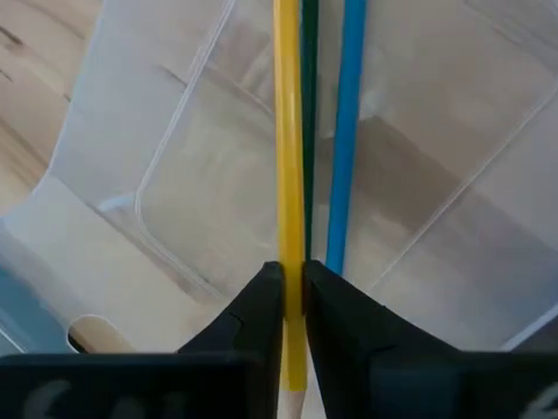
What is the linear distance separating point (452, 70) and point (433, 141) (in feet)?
0.084

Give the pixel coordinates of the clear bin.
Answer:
(55, 221)

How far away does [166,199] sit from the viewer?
0.632 ft

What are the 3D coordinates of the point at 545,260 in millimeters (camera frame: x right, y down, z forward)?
(98, 19, 144)

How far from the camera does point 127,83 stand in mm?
182

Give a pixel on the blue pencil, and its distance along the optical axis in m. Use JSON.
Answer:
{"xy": [348, 128], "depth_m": 0.149}

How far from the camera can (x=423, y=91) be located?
0.143 metres

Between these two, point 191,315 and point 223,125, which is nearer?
point 223,125

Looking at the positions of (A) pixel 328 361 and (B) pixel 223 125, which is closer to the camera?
(A) pixel 328 361

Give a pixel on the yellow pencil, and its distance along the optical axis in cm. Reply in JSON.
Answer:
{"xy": [286, 139], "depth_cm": 10.7}

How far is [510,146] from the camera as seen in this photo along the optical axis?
0.457 ft

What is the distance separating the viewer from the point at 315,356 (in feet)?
0.295

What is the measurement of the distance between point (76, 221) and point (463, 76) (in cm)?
21.0

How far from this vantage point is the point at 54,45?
190 mm

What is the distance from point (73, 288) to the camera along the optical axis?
0.233 metres

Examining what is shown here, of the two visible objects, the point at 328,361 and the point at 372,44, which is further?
the point at 372,44

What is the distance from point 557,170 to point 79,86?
0.707 ft

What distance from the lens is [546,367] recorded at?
0.119 feet

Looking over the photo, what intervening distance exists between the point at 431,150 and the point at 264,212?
0.075 meters

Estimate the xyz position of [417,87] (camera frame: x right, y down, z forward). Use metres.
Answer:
(0.051, -0.045, 0.144)
